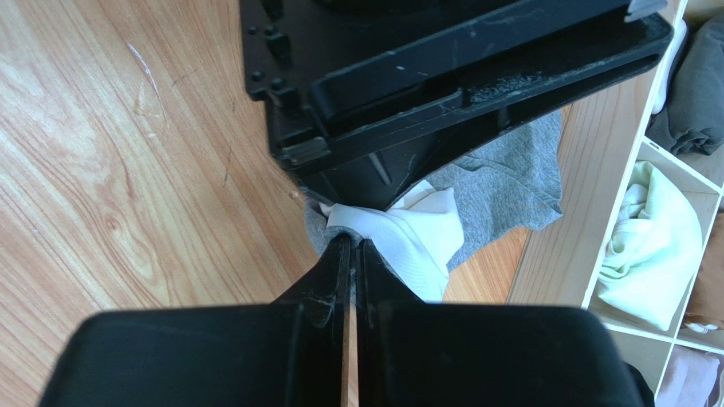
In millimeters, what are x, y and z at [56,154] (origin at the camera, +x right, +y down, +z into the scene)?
(-116, -19, 138)

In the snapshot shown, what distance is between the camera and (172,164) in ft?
0.510

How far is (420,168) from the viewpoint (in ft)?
0.447

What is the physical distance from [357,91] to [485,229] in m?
0.138

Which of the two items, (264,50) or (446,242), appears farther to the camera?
(446,242)

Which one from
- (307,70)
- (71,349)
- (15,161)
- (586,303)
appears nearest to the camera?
(71,349)

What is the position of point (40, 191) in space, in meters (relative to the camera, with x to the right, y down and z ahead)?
(-0.122, -0.005, 0.137)

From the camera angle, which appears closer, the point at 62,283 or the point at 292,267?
the point at 62,283

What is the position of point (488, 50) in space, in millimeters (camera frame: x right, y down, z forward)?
(26, -32, 77)

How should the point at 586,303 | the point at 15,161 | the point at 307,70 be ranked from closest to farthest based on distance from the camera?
the point at 307,70
the point at 15,161
the point at 586,303

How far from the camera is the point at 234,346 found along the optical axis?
0.032 metres

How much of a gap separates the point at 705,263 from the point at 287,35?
0.344 meters

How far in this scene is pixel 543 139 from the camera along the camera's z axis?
0.188 m

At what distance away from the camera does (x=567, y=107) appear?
254 mm

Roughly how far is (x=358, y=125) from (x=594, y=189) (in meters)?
0.195

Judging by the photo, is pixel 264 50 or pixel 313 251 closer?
pixel 264 50

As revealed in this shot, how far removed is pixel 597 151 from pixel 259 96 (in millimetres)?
220

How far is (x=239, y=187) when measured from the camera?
168 mm

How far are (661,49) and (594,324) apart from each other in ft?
0.280

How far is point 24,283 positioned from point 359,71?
155mm

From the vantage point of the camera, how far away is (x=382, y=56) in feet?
0.241

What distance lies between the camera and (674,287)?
242 mm

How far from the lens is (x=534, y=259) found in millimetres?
244
